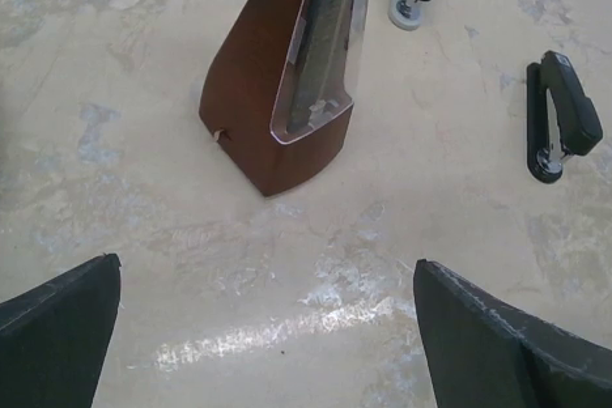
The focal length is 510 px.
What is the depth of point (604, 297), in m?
0.465
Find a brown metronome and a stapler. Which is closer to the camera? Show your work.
Brown metronome: at (276, 105), depth ≈ 35.0 cm
Stapler: at (564, 123), depth ≈ 47.6 cm
Comparison: 35.0 < 47.6
Closer: brown metronome
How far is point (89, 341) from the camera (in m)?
0.125
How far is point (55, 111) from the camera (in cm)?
40.8
